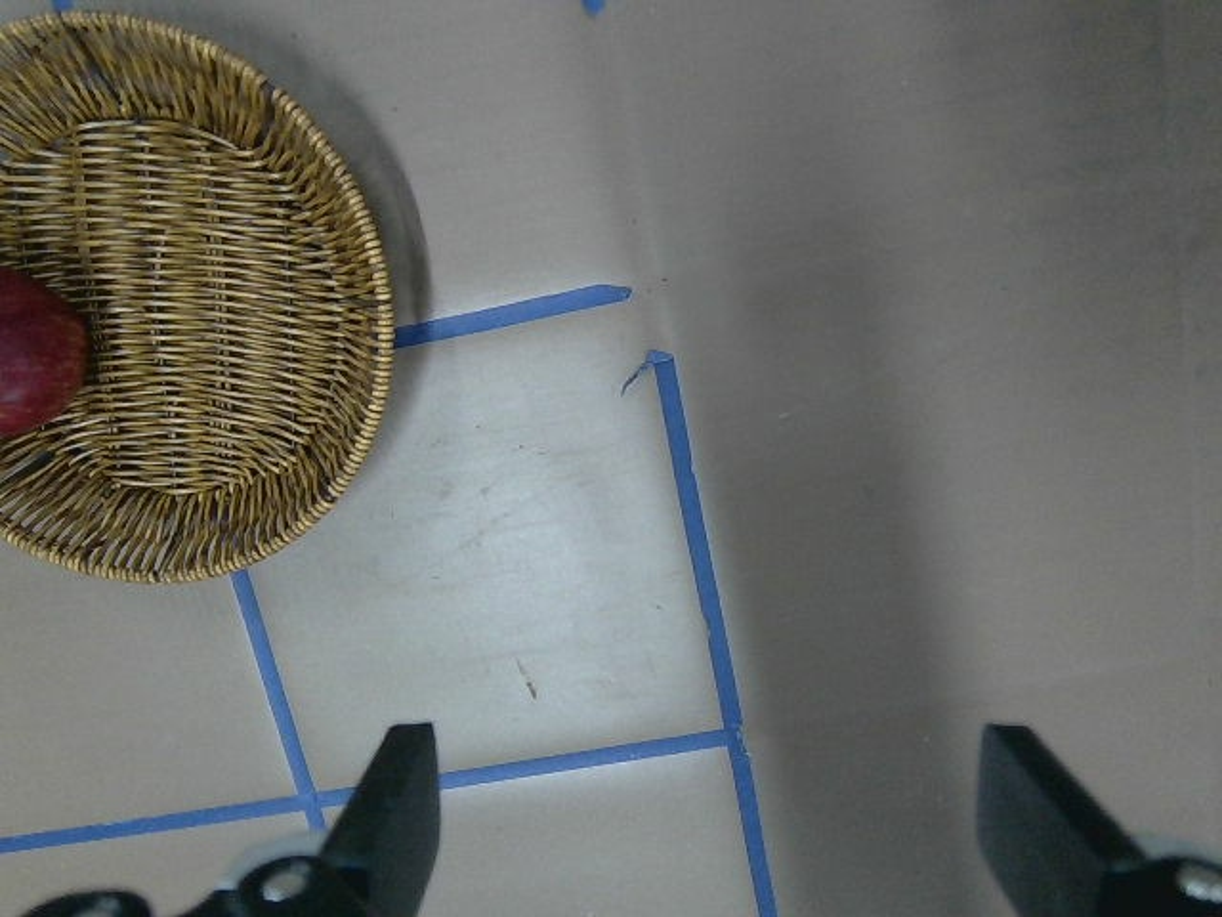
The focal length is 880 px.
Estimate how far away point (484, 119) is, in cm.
39.6
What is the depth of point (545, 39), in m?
0.39
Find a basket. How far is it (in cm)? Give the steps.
Pixel: (176, 199)
Edges: (196, 39), (196, 579)
Apparent size = 579 − 39 = 540 px
True size ≈ 23.5 cm
Distance = focal length × true size / apparent size = 880 × 23.5 / 540 = 38.3 cm
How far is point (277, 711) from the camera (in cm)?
46.6
